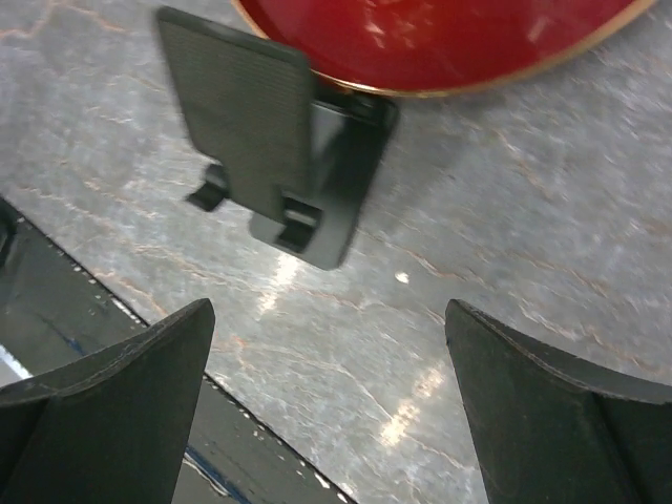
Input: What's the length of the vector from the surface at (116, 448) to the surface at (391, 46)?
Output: 24.9 centimetres
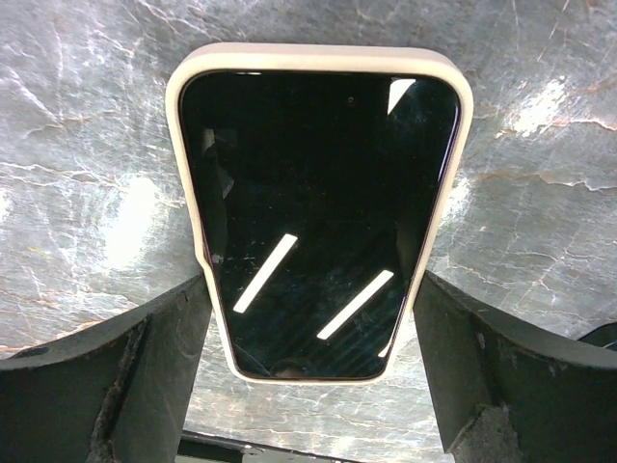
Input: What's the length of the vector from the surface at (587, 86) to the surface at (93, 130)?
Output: 13.7 centimetres
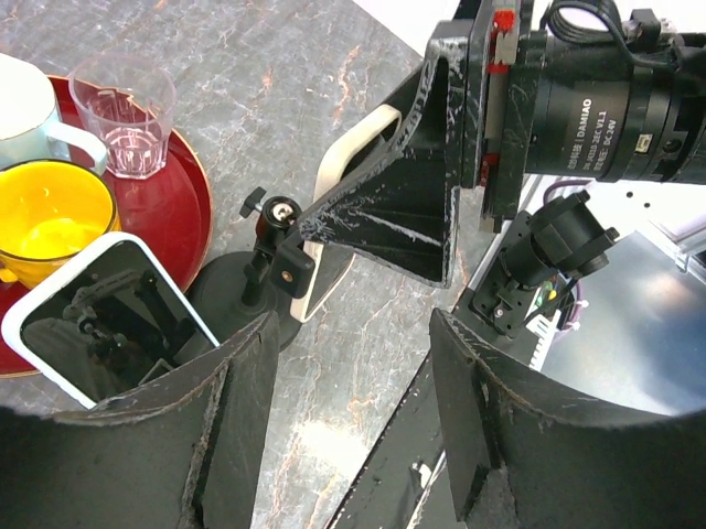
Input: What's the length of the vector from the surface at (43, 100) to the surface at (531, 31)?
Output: 34.7 centimetres
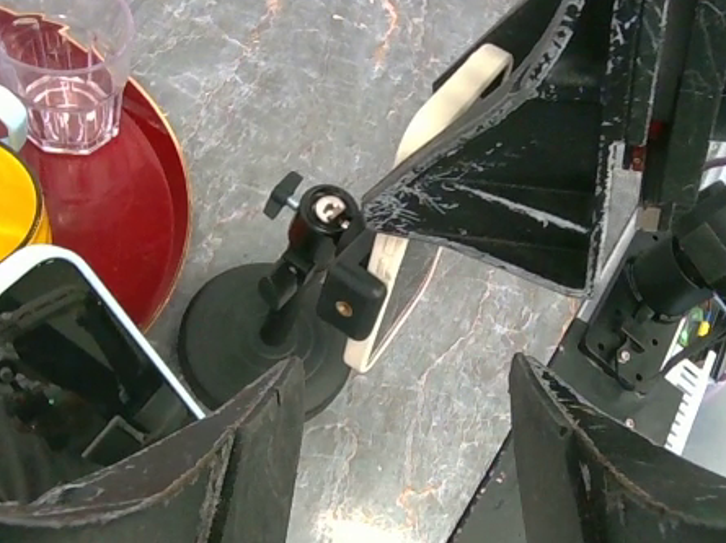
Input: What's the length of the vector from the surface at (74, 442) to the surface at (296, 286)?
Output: 12.5 centimetres
